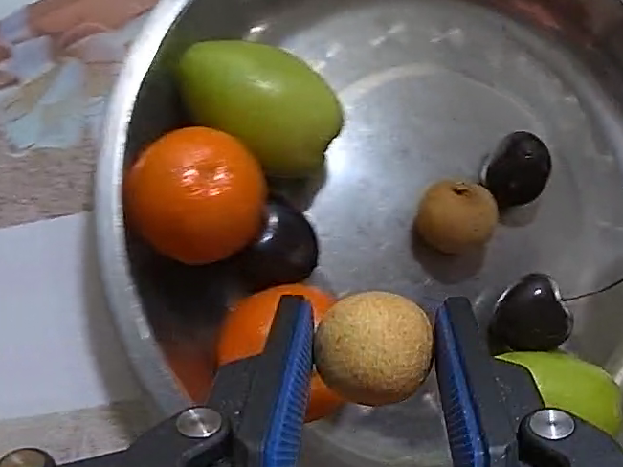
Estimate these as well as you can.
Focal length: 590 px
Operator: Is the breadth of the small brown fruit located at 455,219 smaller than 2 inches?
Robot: Yep.
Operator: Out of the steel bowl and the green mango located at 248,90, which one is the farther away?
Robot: The steel bowl.
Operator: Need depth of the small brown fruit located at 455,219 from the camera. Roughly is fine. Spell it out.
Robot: Seven inches.
